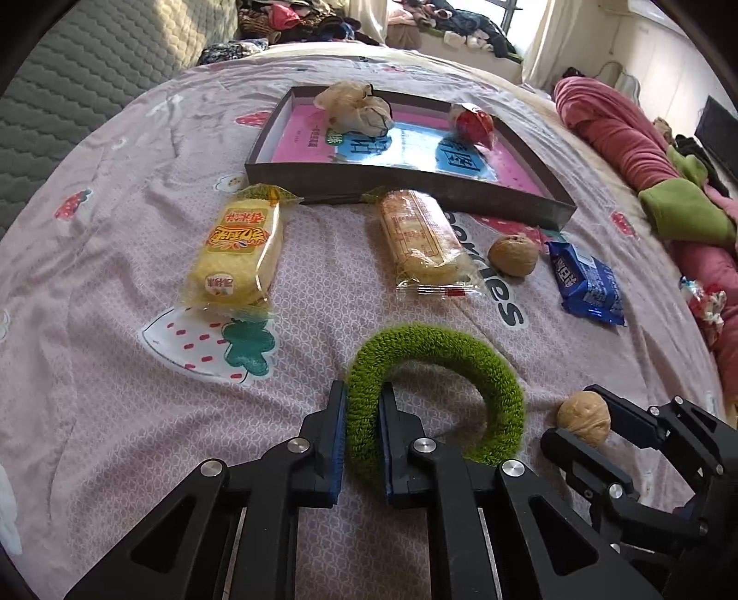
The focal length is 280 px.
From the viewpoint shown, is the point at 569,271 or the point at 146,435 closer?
the point at 146,435

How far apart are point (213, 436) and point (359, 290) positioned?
10.5 cm

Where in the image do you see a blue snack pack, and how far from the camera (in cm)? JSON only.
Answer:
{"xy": [586, 284], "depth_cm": 15.3}

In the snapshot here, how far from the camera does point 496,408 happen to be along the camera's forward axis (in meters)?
0.104

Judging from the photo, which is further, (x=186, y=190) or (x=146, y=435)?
(x=186, y=190)

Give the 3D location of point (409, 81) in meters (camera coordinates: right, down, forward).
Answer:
(0.088, -0.463, 0.415)

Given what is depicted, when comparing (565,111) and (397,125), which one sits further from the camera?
(565,111)

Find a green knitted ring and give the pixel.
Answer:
(461, 350)

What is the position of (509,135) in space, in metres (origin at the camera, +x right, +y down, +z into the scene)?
(0.203, -0.255, 0.302)

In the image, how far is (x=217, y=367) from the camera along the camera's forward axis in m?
0.121

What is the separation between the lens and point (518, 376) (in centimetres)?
13.3

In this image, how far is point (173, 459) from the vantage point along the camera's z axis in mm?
92

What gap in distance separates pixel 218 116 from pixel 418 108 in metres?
0.277

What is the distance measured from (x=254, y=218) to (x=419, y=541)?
0.592 feet

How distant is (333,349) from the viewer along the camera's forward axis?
5.24 inches

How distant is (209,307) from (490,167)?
31.1cm

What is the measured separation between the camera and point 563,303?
0.162m

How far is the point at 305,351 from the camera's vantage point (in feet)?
0.430

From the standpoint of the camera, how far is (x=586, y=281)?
15.3 centimetres
